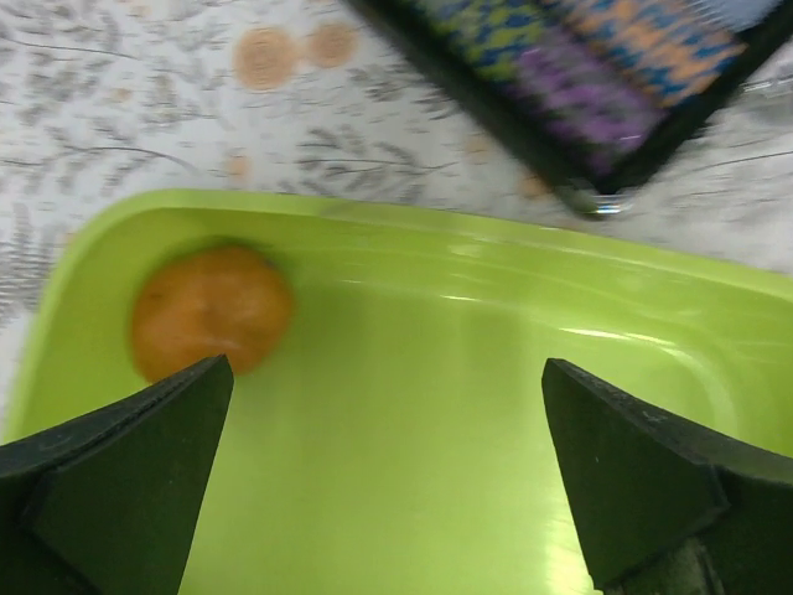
fingertips to the glossy brown-orange fruit located at (217, 304): 129 millimeters
sensor-to-green tray located at (384, 489) distance: 282 millimeters
hand lateral shift for the green tray located at (384, 489): Left: 2 millimeters
